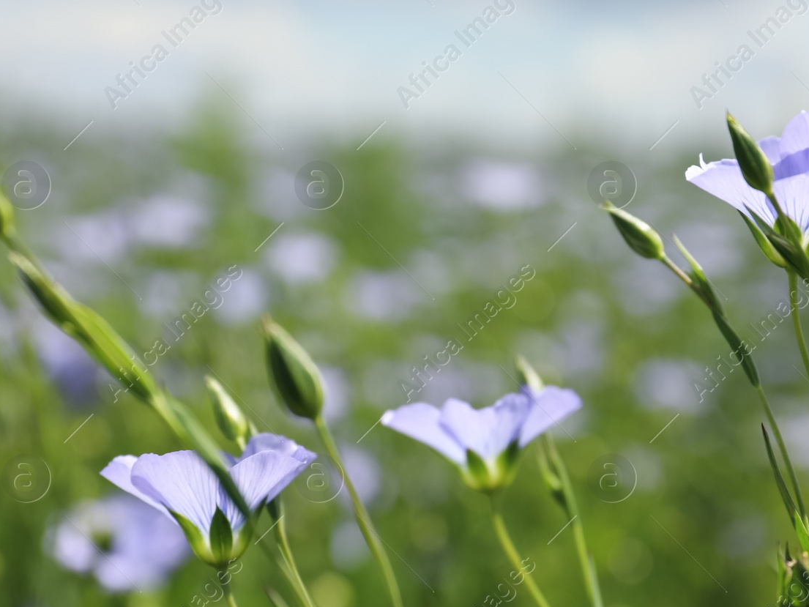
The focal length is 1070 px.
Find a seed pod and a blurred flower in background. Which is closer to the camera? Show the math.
Seed pod: pixel (293, 373), depth ≈ 10.6 cm
Blurred flower in background: pixel (118, 542), depth ≈ 19.1 cm
Comparison: 10.6 < 19.1
Closer: seed pod
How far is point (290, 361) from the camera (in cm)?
10.6
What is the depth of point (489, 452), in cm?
11.9
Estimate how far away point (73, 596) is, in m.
0.193
